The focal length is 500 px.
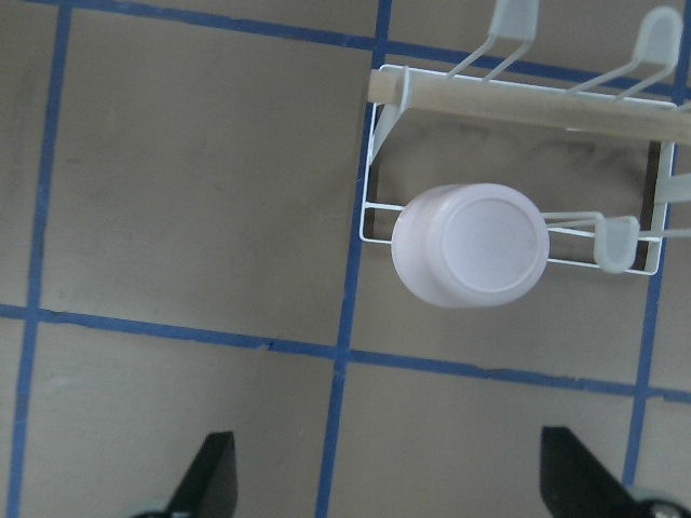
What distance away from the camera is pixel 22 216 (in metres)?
0.38

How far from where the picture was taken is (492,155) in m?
0.38

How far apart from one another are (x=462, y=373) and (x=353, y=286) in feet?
0.36

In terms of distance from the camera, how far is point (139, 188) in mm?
379

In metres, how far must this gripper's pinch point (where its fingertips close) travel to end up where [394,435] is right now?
0.24

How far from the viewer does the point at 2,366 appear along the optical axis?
38.1 cm

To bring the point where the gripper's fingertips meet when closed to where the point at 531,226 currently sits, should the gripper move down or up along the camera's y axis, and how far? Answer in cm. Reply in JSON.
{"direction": "up", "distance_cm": 7.3}

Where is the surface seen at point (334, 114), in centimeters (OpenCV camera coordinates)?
(-1.0, -10.9, 38.0)

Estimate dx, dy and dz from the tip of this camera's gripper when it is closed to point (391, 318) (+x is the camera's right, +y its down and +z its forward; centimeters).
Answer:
(2.2, -1.2, 22.7)

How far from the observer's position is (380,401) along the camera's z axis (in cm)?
38.9

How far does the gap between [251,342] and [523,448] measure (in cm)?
22.8

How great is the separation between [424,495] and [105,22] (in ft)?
1.43

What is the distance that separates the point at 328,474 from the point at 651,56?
1.125ft

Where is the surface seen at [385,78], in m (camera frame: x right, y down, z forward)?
(0.016, -0.075, 0.207)

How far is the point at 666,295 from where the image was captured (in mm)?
391

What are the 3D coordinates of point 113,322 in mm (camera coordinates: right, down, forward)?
(-178, 48, 382)

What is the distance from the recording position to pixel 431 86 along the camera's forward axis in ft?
0.68

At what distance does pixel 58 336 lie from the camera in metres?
0.38

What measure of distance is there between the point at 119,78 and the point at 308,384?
0.892 ft

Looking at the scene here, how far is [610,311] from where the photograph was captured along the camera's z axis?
0.39m

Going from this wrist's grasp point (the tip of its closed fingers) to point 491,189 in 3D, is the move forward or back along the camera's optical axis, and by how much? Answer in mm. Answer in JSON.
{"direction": "forward", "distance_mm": 68}

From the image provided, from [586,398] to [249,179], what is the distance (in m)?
0.31
